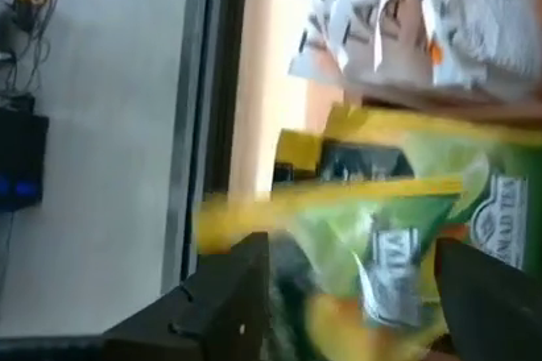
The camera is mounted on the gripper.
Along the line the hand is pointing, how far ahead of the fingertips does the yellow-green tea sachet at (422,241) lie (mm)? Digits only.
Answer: 19
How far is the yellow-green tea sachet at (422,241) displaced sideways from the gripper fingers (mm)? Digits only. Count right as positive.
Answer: 22
